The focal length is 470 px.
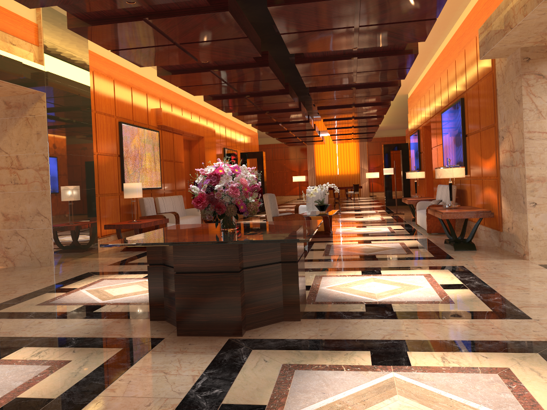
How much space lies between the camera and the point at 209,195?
4029mm

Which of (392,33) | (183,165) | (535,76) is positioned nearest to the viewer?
(535,76)

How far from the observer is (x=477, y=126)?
317 inches

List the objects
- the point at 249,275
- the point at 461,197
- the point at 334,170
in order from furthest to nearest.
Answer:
1. the point at 334,170
2. the point at 461,197
3. the point at 249,275

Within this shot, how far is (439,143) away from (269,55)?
5.10 meters

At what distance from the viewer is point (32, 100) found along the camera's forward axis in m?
7.51

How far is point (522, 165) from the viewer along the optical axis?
243 inches

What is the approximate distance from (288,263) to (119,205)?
268 inches

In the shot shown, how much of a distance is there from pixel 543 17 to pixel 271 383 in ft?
15.0

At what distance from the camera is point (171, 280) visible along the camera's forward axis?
3940 millimetres

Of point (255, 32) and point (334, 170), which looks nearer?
point (255, 32)

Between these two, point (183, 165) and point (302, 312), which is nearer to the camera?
point (302, 312)

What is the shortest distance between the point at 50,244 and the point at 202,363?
539 centimetres

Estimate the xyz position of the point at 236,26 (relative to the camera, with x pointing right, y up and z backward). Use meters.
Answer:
(-0.49, 2.15, -6.38)

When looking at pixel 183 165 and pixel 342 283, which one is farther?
pixel 183 165

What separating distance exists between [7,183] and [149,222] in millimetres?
2396

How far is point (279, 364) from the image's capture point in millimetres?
2988

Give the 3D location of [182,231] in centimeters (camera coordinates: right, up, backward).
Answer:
(-83, -42, -433)

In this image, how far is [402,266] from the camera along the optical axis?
611 centimetres

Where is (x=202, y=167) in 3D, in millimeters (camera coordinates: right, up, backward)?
(-2282, 587, -15264)

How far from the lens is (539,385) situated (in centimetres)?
253

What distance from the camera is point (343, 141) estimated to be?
86.0ft

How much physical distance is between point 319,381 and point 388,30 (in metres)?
5.54
